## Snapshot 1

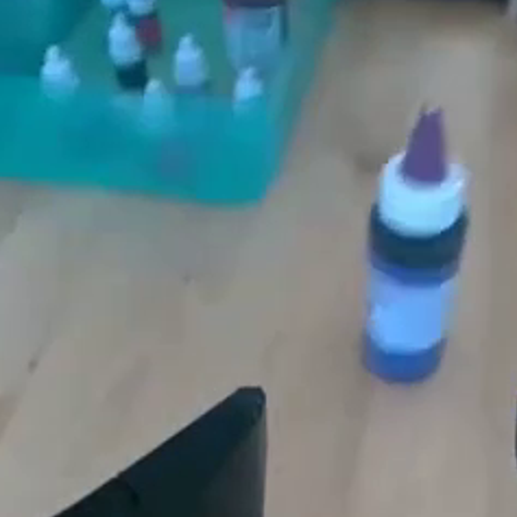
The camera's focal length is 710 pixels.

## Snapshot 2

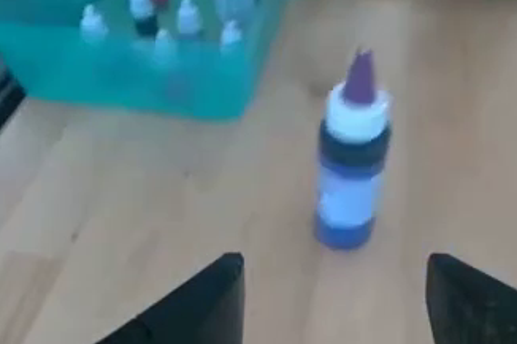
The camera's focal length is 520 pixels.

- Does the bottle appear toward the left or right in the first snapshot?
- Right
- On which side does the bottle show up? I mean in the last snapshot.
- Right
